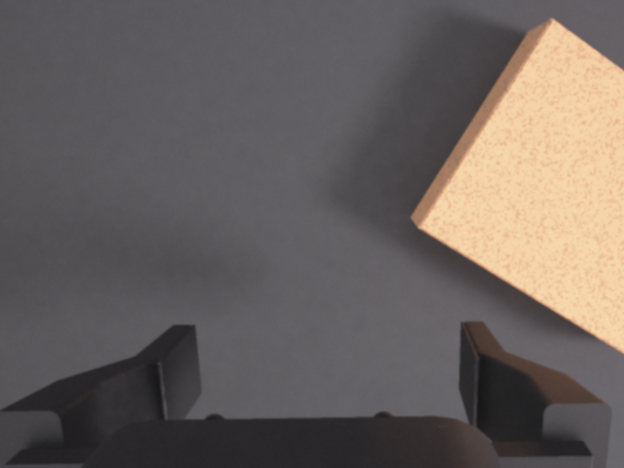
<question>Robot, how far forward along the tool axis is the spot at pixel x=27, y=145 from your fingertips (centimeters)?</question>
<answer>4.6 centimeters</answer>
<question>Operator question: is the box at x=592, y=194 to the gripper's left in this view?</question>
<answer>No</answer>
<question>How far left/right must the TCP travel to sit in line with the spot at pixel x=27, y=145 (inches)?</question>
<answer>4.6 inches to the left</answer>
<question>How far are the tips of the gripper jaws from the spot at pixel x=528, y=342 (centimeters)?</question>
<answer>10.1 centimeters</answer>
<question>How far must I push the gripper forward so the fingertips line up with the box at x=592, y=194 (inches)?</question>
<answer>1.3 inches</answer>
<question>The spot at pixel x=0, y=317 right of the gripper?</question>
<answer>No</answer>
